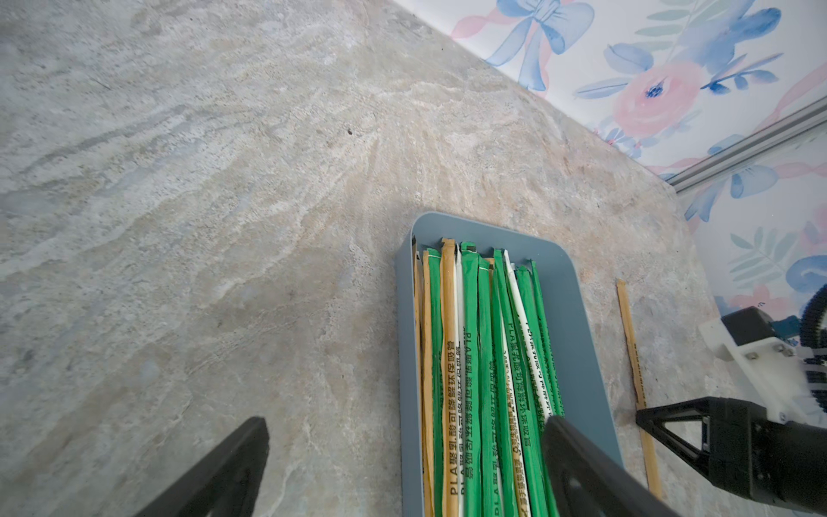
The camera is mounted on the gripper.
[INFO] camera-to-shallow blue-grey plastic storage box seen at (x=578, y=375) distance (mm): 263
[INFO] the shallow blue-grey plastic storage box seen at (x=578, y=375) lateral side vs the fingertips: right
